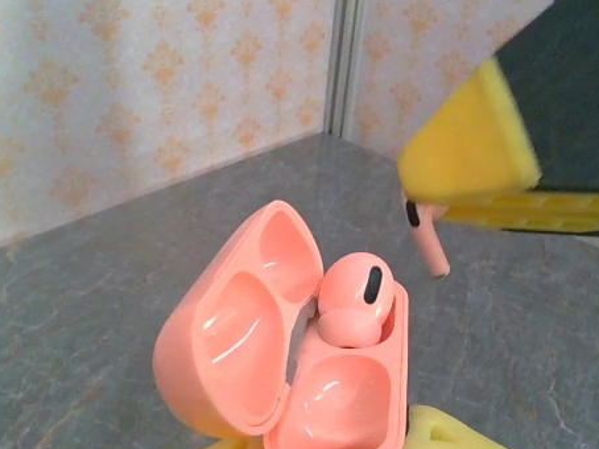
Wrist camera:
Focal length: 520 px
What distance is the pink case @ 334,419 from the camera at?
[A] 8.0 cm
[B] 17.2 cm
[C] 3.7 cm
[A] 8.0 cm
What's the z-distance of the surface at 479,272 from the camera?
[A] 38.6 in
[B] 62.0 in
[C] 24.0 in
[C] 24.0 in
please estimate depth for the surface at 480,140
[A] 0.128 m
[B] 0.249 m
[A] 0.128 m
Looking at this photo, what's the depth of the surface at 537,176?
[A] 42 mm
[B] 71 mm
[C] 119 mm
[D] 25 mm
[C] 119 mm
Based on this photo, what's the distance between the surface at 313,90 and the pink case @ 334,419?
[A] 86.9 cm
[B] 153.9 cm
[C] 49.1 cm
[A] 86.9 cm
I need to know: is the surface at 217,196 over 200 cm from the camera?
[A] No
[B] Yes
[A] No
